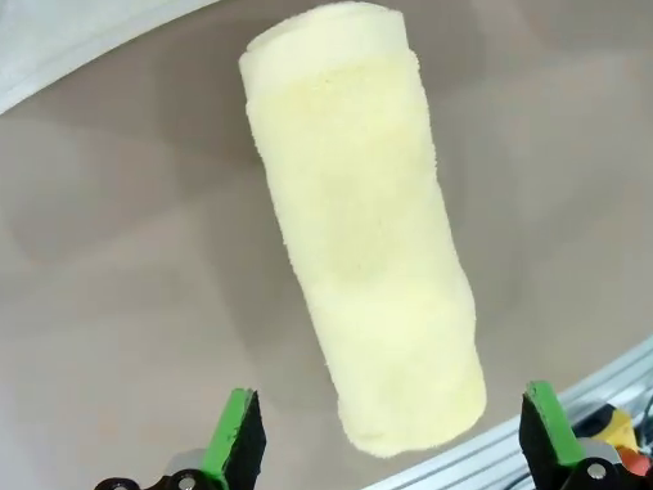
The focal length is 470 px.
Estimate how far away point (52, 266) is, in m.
0.212
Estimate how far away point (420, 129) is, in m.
0.188
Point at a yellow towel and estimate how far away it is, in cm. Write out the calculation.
Pixel: (361, 247)
Edge pixels: (287, 248), (445, 211)
Size in the image = √((445 - 287)² + (248 - 211)²) = 162 px
Actual size ≈ 7.1 cm
Distance from the camera = focal length · actual size / size in the image = 470 · 7.1 / 162 = 20.6 cm
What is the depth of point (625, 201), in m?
0.297
